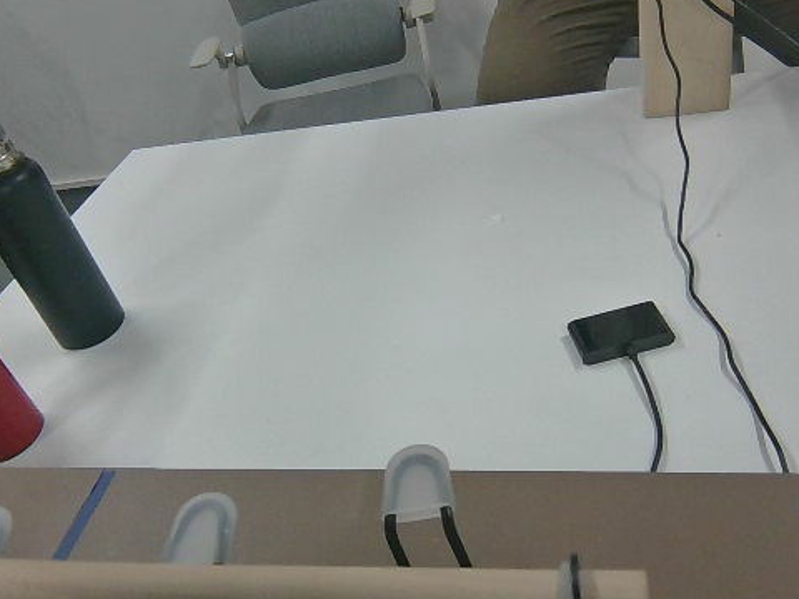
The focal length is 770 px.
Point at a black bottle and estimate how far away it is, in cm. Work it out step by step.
Position in the image: (4, 185)
Opposite edges: (0, 253), (65, 210)
Apparent size = sqrt((65 - 0)**2 + (253 - 210)**2) = 78 px
True size ~ 7.1 cm
Distance from the camera = focal length * true size / apparent size = 770 * 7.1 / 78 = 70.1 cm
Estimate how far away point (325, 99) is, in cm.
201.3
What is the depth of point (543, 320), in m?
0.67
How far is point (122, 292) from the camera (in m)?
0.85
